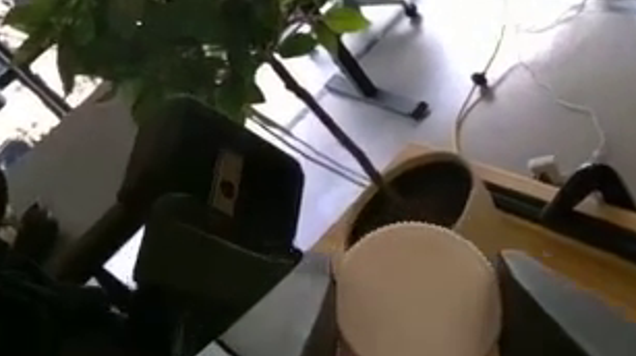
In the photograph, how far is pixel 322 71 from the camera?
3.245 m

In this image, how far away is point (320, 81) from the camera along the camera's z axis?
3.184 m

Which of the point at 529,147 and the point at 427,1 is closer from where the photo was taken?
the point at 529,147

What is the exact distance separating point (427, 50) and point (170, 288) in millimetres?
2735

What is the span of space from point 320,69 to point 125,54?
115.81 inches

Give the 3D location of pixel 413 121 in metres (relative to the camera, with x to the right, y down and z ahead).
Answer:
(0.360, -0.214, 2.497)

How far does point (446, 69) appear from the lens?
2627 millimetres

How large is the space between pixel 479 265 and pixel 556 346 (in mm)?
25

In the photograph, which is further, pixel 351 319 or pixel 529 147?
pixel 529 147

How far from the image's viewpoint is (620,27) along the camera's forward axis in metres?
2.159

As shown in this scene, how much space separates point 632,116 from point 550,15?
2.470ft

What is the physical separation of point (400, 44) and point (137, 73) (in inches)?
107.63

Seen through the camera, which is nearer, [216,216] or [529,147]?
[216,216]

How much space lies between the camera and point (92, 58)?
0.380 meters

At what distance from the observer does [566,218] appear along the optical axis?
1.970 feet

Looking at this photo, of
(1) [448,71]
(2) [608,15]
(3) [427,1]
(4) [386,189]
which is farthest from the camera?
(3) [427,1]

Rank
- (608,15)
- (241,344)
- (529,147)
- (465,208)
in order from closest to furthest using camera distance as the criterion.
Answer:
1. (241,344)
2. (465,208)
3. (529,147)
4. (608,15)

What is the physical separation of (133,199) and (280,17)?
20.9cm

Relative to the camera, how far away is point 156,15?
1.212 feet

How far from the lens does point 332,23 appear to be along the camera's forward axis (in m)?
0.451

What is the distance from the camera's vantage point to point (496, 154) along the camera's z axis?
2.090 m

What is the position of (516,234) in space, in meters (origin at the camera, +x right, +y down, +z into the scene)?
(0.194, 0.055, 0.643)

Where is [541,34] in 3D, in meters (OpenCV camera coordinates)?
(0.821, -0.528, 2.402)
